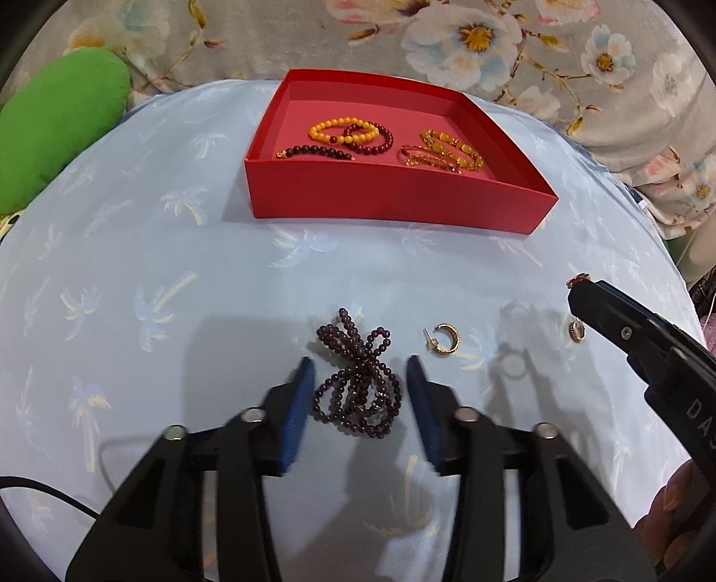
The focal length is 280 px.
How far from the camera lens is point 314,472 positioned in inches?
4.01

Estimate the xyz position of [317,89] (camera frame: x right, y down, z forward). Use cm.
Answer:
(-5.3, -26.1, 28.5)

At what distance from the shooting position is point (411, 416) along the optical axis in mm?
122

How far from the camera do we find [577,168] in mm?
347

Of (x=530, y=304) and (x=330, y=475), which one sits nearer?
(x=330, y=475)

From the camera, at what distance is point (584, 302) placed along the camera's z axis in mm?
96

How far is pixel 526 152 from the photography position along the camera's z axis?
12.85 inches

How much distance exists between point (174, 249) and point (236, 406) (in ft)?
0.36

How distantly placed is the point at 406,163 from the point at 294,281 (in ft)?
0.52

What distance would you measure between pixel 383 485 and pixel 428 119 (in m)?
0.39

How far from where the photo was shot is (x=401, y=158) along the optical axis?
246mm

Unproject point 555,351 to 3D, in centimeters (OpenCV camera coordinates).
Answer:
(13.5, 4.2, 15.1)

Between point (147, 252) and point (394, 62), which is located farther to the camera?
point (394, 62)

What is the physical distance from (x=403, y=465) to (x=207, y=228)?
0.18m

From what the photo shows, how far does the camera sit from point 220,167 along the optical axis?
19.9 cm

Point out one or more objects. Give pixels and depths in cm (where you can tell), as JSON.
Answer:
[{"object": "red cardboard tray", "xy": [394, 197], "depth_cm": 17.1}, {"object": "dark purple beaded strand", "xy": [356, 381]}, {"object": "pale blue palm-print cloth", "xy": [134, 278], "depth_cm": 13.3}]

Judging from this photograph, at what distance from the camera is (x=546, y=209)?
0.612 ft

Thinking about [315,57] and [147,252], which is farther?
[315,57]
